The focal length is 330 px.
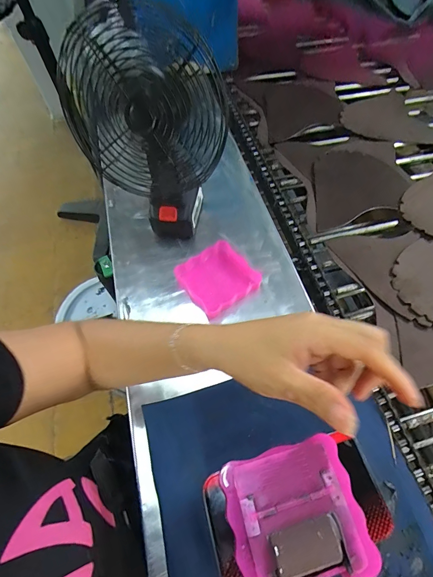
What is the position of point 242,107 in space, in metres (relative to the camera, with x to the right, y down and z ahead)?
(0.072, -0.463, 0.869)

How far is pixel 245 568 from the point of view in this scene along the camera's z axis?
0.781ft

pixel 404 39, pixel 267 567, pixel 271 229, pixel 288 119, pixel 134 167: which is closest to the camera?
pixel 267 567

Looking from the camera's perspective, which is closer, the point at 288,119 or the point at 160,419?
the point at 160,419

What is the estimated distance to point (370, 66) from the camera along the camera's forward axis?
961 mm

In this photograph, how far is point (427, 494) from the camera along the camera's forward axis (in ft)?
1.216

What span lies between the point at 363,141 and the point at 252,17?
68.5 centimetres

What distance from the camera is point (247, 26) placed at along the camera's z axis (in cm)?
111.2

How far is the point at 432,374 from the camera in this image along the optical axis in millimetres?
443

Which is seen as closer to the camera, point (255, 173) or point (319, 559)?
point (319, 559)

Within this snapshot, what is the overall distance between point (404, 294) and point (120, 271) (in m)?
0.477

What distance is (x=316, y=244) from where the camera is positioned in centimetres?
59.9

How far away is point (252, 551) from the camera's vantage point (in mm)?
241

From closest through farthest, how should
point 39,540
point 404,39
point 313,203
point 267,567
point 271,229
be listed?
point 39,540, point 267,567, point 271,229, point 313,203, point 404,39

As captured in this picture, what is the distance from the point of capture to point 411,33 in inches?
39.34

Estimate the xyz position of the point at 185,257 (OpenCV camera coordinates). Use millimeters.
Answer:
(-51, -50, 570)

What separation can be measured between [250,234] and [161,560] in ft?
1.564

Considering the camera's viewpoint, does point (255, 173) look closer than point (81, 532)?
No

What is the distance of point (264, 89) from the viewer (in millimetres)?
916

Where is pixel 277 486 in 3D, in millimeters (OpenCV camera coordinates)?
(52, 168, 264)

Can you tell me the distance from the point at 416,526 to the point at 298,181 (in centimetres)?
61.3

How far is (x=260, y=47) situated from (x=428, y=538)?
115.3 centimetres

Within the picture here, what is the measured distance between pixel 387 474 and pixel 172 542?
0.857 feet
